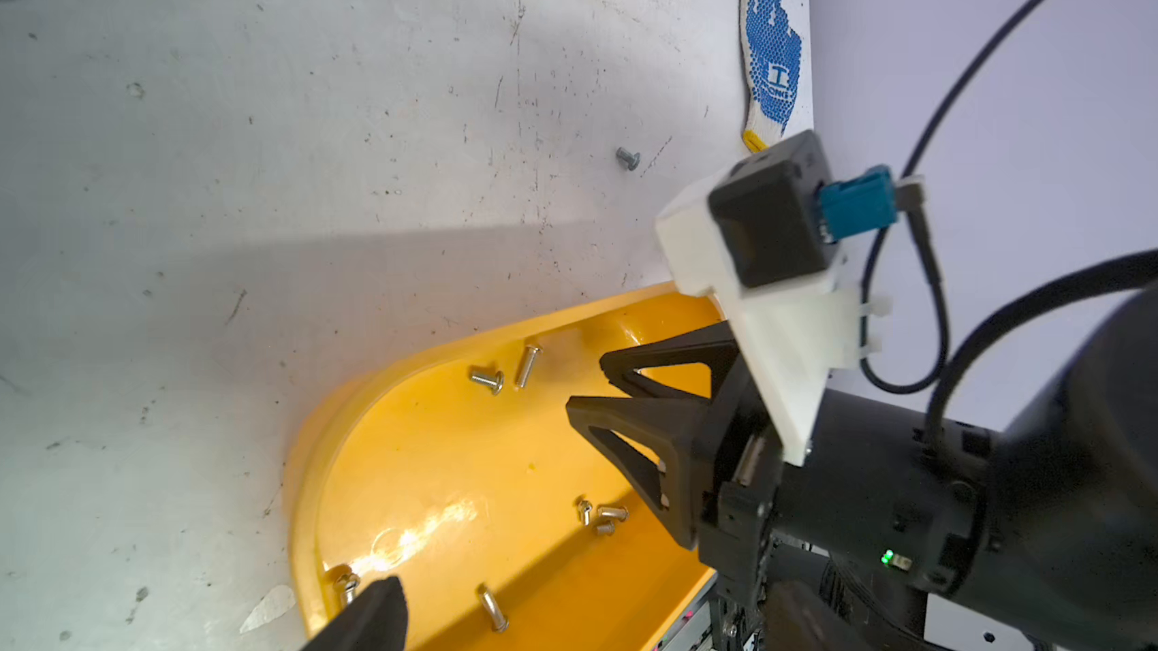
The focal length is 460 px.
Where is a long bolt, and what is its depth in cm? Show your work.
Pixel: (483, 593)
Opposite edges: (482, 584), (503, 631)
Apparent size = √((503 - 482)² + (631 - 584)²) = 51 px
True size ≈ 2.4 cm
Distance = focal length · true size / apparent size = 460 · 2.4 / 51 = 21.6 cm
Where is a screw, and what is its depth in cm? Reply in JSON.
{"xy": [479, 377], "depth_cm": 22.8}
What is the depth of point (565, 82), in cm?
27.3
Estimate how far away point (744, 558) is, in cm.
17.3
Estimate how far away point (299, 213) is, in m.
0.17
